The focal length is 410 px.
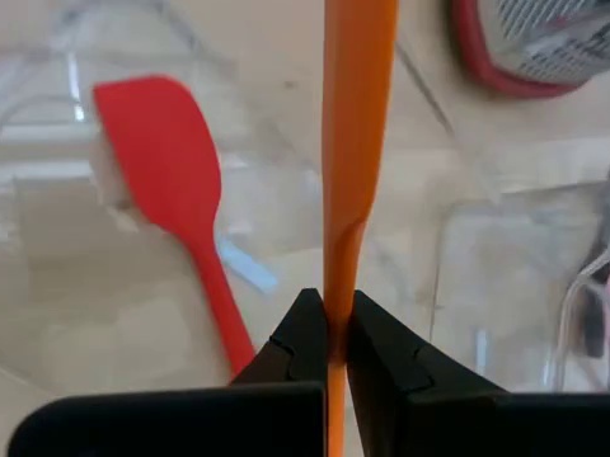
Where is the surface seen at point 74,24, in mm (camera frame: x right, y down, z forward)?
(-86, -76, 151)

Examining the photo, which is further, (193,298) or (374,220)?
(374,220)

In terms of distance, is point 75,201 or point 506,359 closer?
point 75,201

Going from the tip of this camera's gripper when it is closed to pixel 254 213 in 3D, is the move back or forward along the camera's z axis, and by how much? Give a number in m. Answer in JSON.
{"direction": "forward", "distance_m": 0.084}

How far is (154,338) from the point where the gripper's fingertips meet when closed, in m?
0.098

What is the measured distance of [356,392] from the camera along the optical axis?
86 mm

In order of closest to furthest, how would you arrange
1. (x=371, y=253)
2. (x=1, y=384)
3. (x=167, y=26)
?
(x=1, y=384), (x=167, y=26), (x=371, y=253)

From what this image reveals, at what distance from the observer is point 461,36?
25.1 cm

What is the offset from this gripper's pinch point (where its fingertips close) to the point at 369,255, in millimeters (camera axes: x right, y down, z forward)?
(28, -5, 122)

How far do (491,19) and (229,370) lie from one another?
238 mm

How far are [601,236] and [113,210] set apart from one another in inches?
15.88

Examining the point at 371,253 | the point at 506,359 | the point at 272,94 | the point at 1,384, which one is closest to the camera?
the point at 1,384

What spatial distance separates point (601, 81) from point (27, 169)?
0.429m

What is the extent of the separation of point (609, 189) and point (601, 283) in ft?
0.281

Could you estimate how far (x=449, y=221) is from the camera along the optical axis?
26.6 cm

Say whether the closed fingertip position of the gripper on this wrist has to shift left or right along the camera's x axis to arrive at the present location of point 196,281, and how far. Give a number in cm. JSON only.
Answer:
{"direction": "left", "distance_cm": 5.5}

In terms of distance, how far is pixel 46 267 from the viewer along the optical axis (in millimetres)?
149

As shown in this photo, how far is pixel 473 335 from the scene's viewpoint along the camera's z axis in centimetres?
28.3

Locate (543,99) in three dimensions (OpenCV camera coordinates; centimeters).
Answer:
(16.6, -9.0, 28.9)

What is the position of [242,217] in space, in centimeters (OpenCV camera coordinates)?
(-2.9, -0.5, 19.0)

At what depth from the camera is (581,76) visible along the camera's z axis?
0.270m

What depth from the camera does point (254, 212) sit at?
0.194 meters

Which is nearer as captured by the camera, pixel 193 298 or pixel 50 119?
pixel 50 119

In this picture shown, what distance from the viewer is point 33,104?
0.145 m

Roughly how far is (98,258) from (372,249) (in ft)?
0.461

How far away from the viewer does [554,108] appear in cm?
32.4

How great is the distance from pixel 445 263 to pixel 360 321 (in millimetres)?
197
